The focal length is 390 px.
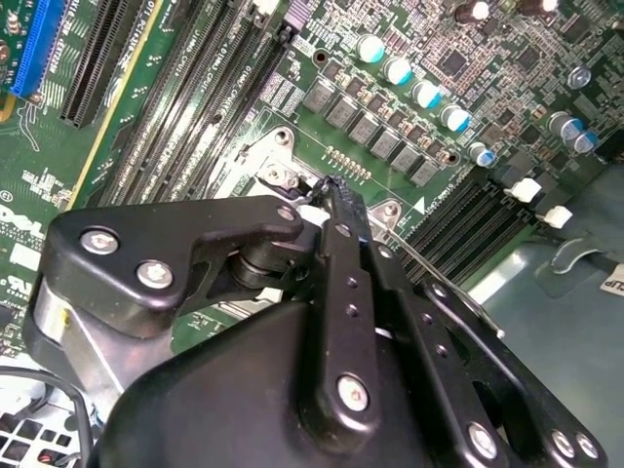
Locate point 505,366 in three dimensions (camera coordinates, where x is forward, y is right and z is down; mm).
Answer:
(102, 52, 36)

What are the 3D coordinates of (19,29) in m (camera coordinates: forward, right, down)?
(0.119, -0.090, -0.063)

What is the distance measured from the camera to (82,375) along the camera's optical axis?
72 millimetres

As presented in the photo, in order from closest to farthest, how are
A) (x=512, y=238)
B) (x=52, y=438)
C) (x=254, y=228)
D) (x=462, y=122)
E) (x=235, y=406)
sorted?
(x=235, y=406)
(x=254, y=228)
(x=462, y=122)
(x=512, y=238)
(x=52, y=438)

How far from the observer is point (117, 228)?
0.251 feet

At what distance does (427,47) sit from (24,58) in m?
0.138

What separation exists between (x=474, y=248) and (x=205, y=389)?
15.2 cm

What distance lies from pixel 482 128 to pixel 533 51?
3.1 centimetres

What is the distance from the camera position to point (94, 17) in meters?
0.123

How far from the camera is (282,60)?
0.454 feet

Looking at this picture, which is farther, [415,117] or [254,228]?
[415,117]

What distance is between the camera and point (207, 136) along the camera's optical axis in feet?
0.494

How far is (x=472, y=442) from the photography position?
2.53 inches

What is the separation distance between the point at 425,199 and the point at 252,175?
2.97 inches

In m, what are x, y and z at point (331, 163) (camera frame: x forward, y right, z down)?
(0.159, 0.009, -0.028)

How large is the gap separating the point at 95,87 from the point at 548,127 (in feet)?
0.562

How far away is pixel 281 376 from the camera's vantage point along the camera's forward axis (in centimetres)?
7.0

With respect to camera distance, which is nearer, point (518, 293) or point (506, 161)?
point (506, 161)

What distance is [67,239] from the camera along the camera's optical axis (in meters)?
0.068

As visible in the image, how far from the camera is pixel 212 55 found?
0.445 ft

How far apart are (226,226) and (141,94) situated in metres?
0.068

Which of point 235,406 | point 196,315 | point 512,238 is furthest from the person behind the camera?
point 196,315

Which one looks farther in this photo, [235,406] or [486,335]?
[486,335]
